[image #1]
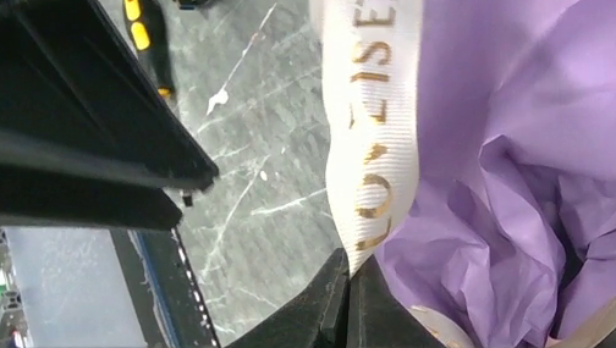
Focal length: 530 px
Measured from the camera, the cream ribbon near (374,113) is 4.7 inches away.
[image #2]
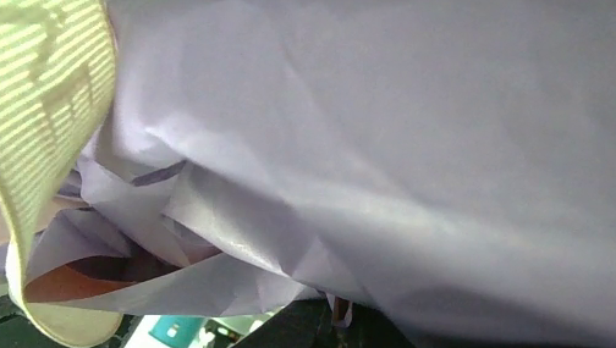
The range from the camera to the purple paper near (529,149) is 2.6 inches.
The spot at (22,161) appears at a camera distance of 4.1 inches.
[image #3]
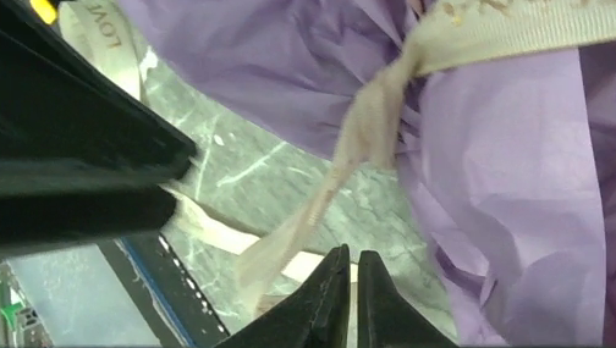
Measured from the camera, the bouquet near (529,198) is 4.6 inches away.
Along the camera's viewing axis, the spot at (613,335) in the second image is 2.5 inches out.
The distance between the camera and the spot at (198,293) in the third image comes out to 16.5 inches.
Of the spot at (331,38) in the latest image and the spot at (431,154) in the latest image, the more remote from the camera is the spot at (331,38) in the latest image.
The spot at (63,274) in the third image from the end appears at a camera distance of 28.3 inches.
